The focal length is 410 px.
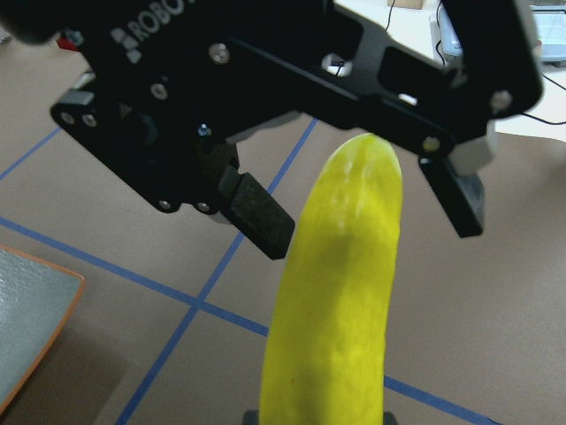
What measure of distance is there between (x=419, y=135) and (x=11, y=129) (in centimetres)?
78.3

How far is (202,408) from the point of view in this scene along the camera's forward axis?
1.245ft

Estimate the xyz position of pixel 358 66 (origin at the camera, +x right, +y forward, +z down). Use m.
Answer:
(0.021, 0.115, -0.041)

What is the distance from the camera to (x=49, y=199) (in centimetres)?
58.2

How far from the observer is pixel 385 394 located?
1.224 ft

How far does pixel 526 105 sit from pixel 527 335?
372mm

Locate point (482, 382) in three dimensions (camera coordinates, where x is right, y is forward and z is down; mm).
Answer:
(182, 371, 157)

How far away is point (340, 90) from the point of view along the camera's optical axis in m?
0.113

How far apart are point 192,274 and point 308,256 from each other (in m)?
0.353

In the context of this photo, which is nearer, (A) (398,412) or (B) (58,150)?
(A) (398,412)

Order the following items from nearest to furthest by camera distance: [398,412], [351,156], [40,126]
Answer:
[351,156]
[398,412]
[40,126]

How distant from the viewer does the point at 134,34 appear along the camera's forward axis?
11.4cm

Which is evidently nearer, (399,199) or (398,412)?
(399,199)

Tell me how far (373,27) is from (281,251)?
0.366 ft

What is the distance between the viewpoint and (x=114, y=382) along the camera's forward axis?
40.3cm

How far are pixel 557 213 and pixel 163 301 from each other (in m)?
0.473

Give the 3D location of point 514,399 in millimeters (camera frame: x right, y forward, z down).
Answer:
(205, 360, 167)

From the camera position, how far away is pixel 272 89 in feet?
0.386

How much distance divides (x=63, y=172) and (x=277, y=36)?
60.8 cm

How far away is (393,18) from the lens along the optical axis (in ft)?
3.487

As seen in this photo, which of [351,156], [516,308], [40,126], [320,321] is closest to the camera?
[320,321]

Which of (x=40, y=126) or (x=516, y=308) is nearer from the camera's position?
(x=516, y=308)

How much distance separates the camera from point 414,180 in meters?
0.542
